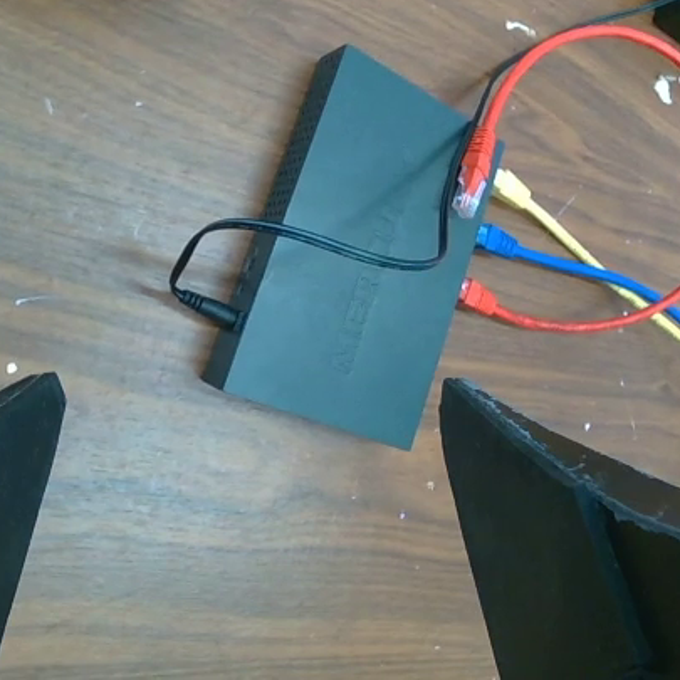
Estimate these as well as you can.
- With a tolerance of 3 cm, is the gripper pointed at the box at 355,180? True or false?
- false
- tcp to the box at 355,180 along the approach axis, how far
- ~14.3 cm
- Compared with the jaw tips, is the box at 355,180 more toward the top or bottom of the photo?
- top
